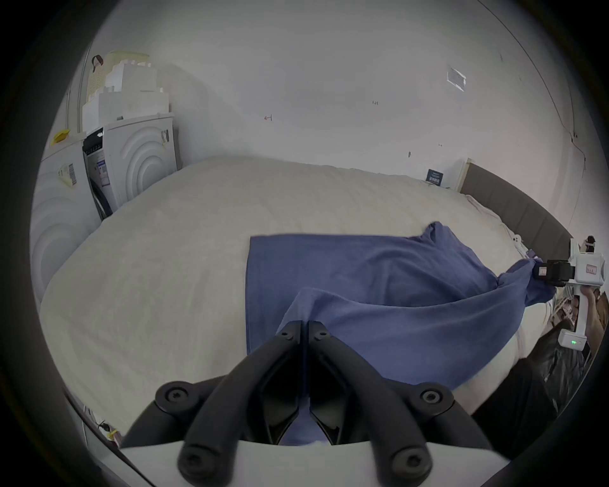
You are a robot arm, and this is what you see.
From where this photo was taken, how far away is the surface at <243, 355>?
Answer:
It's roughly 0.182 m from the lens.
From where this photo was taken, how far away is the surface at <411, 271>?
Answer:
It's roughly 0.322 m from the lens.
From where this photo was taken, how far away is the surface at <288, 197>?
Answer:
It's roughly 0.530 m from the lens.
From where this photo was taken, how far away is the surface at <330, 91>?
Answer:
It's roughly 0.812 m from the lens.
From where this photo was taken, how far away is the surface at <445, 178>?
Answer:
It's roughly 1.149 m from the lens.
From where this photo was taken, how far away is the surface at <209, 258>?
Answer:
It's roughly 0.298 m from the lens.
